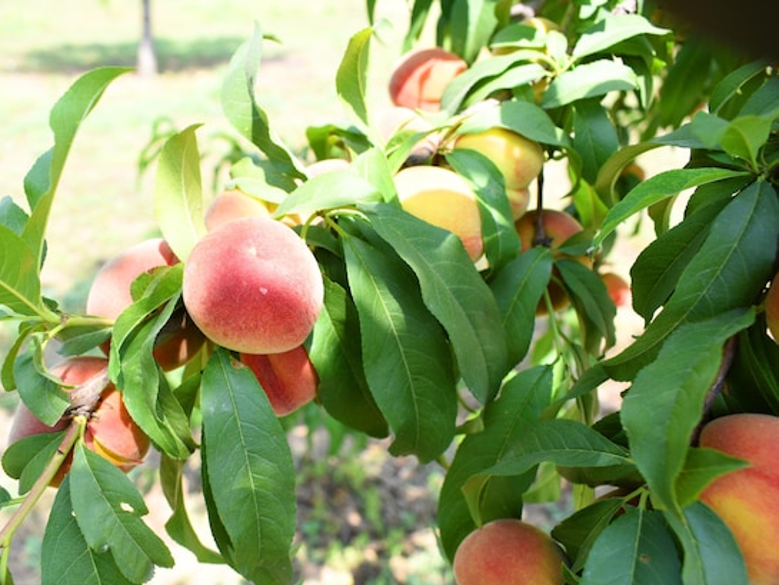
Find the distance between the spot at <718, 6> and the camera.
about 0.292 m
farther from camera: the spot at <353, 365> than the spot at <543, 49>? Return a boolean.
false
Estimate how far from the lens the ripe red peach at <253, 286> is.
about 0.580 m
